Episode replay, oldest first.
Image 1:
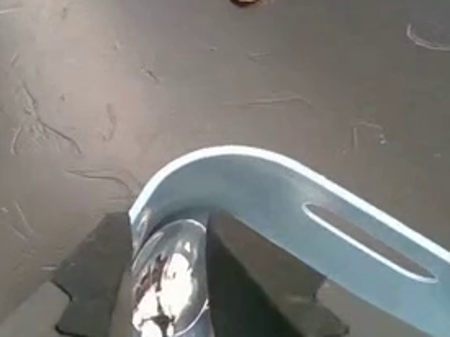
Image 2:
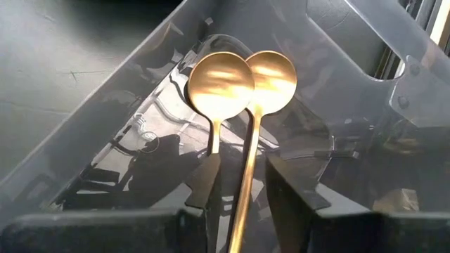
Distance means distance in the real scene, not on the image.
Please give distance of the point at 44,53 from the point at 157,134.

7.6cm

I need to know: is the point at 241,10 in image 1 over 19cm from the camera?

Yes

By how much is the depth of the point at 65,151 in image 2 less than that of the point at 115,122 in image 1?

11.7cm

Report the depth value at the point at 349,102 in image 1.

26.8cm

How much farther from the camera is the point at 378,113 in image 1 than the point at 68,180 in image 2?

14.5cm

